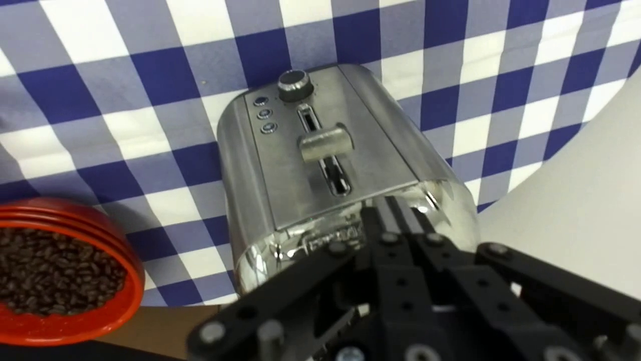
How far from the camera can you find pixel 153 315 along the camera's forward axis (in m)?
0.639

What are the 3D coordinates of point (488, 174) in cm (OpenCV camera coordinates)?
(20.7, -0.9, 45.8)

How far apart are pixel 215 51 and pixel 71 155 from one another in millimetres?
154

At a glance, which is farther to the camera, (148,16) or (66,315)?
(66,315)

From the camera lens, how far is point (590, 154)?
478mm

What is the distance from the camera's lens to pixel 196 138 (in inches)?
13.15

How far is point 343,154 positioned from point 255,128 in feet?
0.250

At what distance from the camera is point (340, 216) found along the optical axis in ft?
0.634

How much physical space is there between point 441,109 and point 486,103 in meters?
0.053

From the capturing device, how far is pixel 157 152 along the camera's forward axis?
13.12 inches

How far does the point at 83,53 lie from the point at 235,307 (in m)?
0.273

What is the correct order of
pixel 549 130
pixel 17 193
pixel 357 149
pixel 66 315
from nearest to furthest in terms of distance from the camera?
pixel 357 149
pixel 17 193
pixel 66 315
pixel 549 130

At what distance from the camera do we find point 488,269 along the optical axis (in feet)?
0.343

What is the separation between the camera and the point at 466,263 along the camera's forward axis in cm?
11.1

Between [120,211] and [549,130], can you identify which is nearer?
[120,211]

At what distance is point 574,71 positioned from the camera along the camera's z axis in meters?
0.394

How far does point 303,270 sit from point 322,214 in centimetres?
8.5

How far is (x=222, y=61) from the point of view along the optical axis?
0.301 metres

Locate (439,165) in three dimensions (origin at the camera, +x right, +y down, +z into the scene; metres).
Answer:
(0.066, -0.010, 0.206)

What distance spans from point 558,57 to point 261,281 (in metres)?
0.377

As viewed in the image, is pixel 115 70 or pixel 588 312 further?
pixel 115 70

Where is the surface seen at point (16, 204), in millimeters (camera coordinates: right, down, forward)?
(-233, 17, 281)

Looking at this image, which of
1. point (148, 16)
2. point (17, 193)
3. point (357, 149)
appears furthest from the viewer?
point (17, 193)
